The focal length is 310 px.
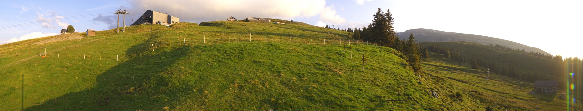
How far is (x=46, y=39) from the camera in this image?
188 feet

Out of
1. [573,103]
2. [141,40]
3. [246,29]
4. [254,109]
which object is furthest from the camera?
[246,29]

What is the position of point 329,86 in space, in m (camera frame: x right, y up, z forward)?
(2.51, -2.57, 27.53)

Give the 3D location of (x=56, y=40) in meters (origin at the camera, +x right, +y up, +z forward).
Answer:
(-49.25, 3.10, 54.50)

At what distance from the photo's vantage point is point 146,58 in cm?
3564

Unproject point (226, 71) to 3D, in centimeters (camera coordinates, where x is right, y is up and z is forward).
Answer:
(-643, -157, 2904)

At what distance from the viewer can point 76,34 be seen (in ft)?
209

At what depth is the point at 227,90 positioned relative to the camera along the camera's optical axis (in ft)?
80.0

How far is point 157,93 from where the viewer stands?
899 inches

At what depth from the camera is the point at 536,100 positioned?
5552 cm

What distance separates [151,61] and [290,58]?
16.0 metres

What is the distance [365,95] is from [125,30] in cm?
6397

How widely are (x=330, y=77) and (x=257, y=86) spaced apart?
7523 mm

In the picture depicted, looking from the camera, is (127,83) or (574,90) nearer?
(127,83)

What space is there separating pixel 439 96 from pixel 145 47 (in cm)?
3480

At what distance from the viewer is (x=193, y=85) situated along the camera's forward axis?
24.5 m

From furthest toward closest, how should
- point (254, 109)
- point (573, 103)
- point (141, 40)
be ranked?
point (573, 103) > point (141, 40) > point (254, 109)

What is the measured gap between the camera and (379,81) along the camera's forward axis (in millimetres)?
31277

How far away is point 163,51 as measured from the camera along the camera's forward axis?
38949mm

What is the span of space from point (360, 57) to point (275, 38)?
22222mm

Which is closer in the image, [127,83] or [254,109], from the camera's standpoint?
[254,109]

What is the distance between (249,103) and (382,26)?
146ft

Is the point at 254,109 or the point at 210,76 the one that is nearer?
the point at 254,109
